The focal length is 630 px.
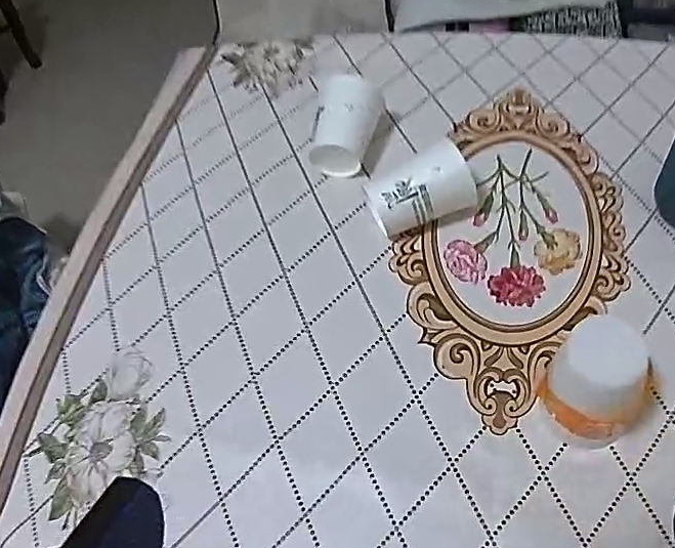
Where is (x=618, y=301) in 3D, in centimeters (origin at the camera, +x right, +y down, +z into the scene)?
(23.8, 2.3, 49.7)

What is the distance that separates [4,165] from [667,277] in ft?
6.93

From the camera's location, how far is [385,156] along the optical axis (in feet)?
2.10

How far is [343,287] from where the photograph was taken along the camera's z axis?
0.55 meters

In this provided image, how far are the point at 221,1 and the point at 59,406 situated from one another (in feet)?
3.71

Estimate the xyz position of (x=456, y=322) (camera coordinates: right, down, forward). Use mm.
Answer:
(98, 40, 511)

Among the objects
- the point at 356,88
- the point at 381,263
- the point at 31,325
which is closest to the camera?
the point at 381,263

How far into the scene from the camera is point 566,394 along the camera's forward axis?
39.7 centimetres

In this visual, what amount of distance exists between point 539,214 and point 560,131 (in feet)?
0.41

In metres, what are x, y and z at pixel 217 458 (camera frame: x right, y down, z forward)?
(-0.096, 0.143, 0.473)

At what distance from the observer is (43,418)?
0.52 metres

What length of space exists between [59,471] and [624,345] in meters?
0.46

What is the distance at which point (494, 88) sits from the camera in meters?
0.69

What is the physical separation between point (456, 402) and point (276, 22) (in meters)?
1.17

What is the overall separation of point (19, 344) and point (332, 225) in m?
0.69

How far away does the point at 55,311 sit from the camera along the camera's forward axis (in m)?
0.59

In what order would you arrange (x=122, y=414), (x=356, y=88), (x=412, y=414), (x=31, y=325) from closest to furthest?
(x=412, y=414) < (x=122, y=414) < (x=356, y=88) < (x=31, y=325)

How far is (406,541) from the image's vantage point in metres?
0.41

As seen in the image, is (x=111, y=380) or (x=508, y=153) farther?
(x=508, y=153)

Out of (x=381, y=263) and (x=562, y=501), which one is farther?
(x=381, y=263)

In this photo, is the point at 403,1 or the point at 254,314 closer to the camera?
the point at 254,314

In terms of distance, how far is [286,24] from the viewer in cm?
138.8

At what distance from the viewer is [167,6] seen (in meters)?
2.45
